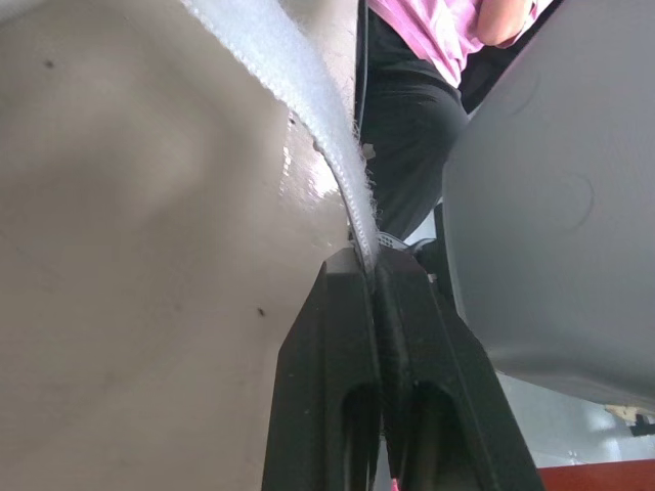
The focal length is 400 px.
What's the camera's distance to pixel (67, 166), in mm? 87 mm
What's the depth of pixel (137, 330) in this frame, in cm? 8.2 cm
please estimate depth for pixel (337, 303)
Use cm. 7.2 cm
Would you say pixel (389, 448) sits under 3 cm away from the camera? no
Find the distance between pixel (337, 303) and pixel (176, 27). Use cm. 10.7 cm
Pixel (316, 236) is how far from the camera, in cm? 12.6 cm
